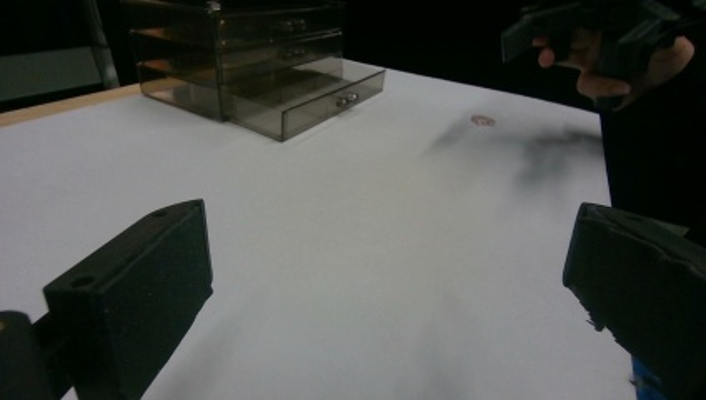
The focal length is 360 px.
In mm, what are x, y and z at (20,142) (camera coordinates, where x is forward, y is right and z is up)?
(310, -287, 50)

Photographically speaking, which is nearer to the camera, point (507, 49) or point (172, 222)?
point (172, 222)

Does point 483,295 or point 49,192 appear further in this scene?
point 49,192

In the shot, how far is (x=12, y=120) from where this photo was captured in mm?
360

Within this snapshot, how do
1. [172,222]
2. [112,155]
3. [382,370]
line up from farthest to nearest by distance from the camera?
[112,155] → [382,370] → [172,222]

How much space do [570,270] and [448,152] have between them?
0.283 meters

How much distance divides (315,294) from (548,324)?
125mm

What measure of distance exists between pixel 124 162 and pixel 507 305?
30.4 cm

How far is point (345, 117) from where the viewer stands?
0.419m

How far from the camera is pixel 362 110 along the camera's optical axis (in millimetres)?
440

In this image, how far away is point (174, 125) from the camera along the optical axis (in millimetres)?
364

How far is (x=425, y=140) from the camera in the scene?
378 millimetres

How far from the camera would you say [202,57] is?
14.03 inches

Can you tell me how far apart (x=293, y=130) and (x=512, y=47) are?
21.8cm

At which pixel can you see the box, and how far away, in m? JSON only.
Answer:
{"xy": [250, 64], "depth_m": 0.382}

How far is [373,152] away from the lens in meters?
0.346

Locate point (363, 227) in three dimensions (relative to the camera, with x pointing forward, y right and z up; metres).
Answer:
(0.248, 0.007, -0.019)

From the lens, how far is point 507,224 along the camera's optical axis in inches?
10.43
